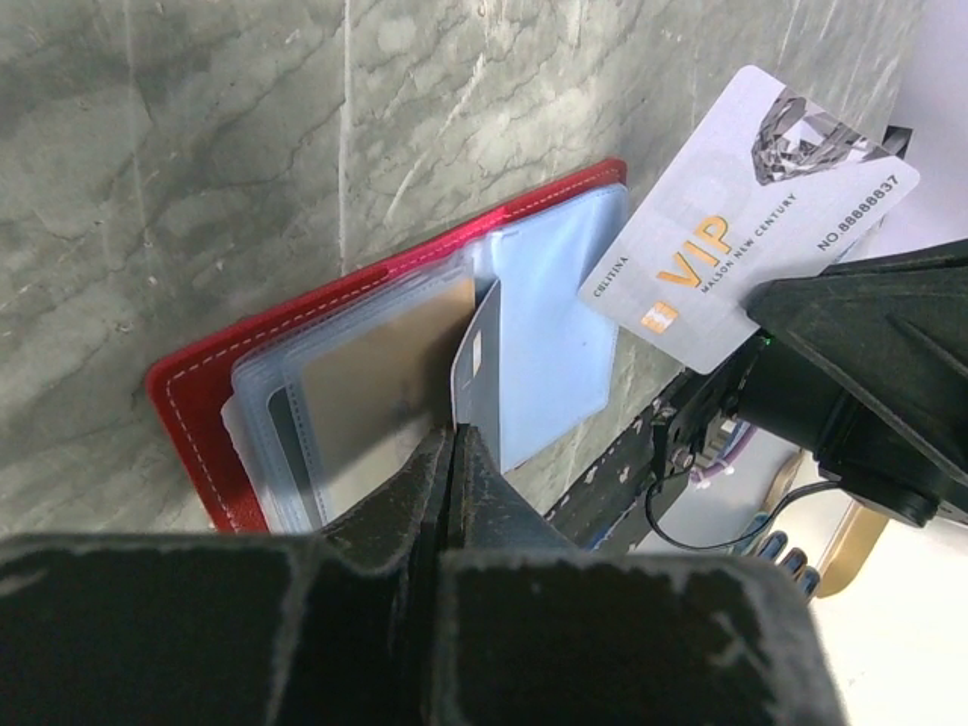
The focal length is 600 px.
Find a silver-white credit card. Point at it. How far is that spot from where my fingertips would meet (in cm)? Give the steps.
Where the fingertips would meet: pixel (487, 441), depth ≈ 14.9 cm
Silver-white credit card: pixel (775, 185), depth ≈ 15.9 cm
Forward = object depth - fingertip depth = 15.9 - 14.9 = 1.0 cm
Right of the fingertips ≈ 7.8 cm
Down from the fingertips ≈ -6.8 cm
Total distance = √(forward² + right² + down²) = √(1.0² + 7.8² + (-6.8)²) = 10.4 cm
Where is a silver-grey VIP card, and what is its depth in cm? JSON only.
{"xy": [475, 374], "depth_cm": 16.8}
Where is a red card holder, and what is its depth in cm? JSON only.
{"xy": [189, 384], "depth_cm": 11.8}
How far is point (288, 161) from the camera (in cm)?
11.8
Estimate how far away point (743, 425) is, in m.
0.448
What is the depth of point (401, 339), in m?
0.146
